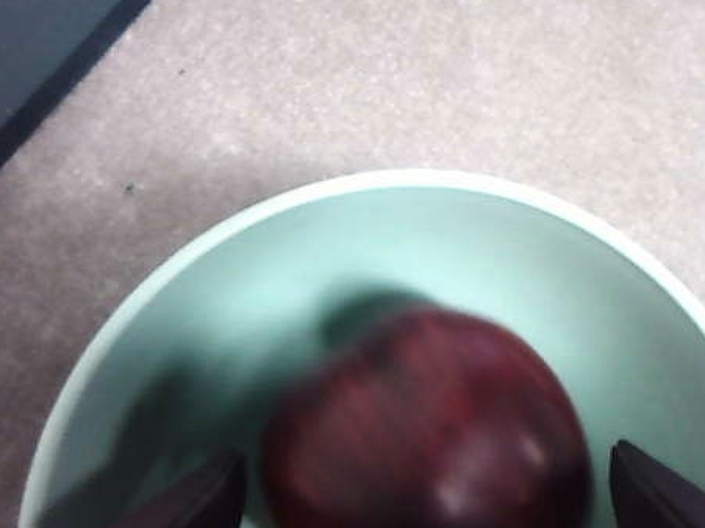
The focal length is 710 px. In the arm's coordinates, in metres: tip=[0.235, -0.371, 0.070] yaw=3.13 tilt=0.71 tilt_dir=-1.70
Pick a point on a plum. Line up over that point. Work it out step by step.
Plum: at (427, 472)
Where the gripper would land: (436, 465)
Error right in the image ≈ -0.004 m
Error up in the image ≈ -0.003 m
Image right, in the arm's axes = (cos(yaw), sin(yaw)) = (cos(3.13), sin(3.13)) = (-1.000, 0.012)
Image up, in the arm's axes = (-sin(yaw), cos(yaw)) = (-0.012, -1.000)
Move = error right × image right + error up × image up = -0.004 × (-1.000, 0.012) + (-0.003) × (-0.012, -1.000) = (0.004, 0.003) m
Target = tip + move = (0.235, -0.371) + (0.004, 0.003) = (0.239, -0.368) m
Length of the move = √(0.004² + 0.003²) = 0.005 m
Lined up already (within 0.02 m)? 0.005 < 0.02, so yes
